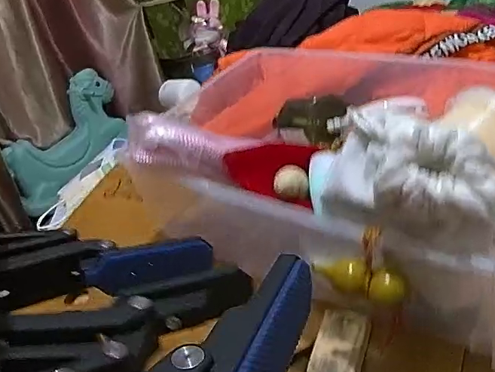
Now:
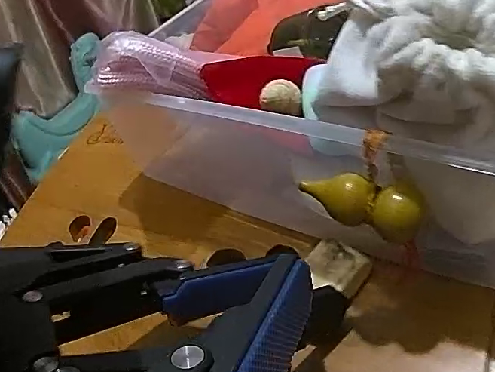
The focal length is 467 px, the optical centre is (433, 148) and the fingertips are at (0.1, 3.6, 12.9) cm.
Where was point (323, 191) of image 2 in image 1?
[331, 273]
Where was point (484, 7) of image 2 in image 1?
[456, 144]
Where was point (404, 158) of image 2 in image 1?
[393, 251]
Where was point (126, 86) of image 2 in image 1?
[159, 166]
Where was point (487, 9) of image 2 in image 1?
[458, 145]
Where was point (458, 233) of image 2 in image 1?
[434, 301]
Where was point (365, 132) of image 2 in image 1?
[364, 229]
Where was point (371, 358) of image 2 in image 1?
out of view
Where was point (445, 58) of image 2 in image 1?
[426, 185]
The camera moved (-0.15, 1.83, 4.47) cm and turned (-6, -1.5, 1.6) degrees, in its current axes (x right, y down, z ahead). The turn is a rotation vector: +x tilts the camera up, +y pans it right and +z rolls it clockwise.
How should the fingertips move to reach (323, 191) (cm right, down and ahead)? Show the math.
Match in image 1: (331, 273)
Lens distortion: too large to triangulate
Depth by eye ≈ 14.0 cm
Right of the camera = (x - centre x) * depth / focal length = (323 - 433) * 14.0 / 467 = -3.3 cm
Down from the camera = (y - centre y) * depth / focal length = (191 - 148) * 14.0 / 467 = 1.3 cm
From the fingertips = (right, down, depth) - fingertips = (-3.3, 1.3, 14.0) - (0.1, 3.6, 12.9) = (-3.4, -2.3, 1.1) cm
Would the fingertips close on that exact spot? no
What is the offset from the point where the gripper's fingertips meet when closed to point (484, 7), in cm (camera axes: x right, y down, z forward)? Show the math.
Match in image 1: (456, 144)
Lens distortion: small
Corrected for the turn = (456, 144) rotated by (6, 1.5, -1.6) degrees = (468, 94)
Disparity in y = 94 - 7 = 87 px
Pixels from centre = 94 - 148 = -54 px
Depth = (focal length * move down - pixels from centre * move ahead) / disparity = (467 * 1.83 - (-54) * 4.47) / 87 = (854.61 - (-241.38)) / 87 = 1095.99 / 87 = 12.6 cm
Right of the camera = (x - centre x) * depth / focal length = (484 - 433) * 12.6 / 467 = 1.4 cm
Down from the camera = (y - centre y) * depth / focal length = (7 - 148) * 12.6 / 467 = -3.8 cm
From the fingertips = (right, down, depth) - fingertips = (1.4, -3.8, 12.6) - (0.1, 3.6, 12.9) = (1.3, -7.4, -0.3) cm
Would the fingertips close on that exact spot? no
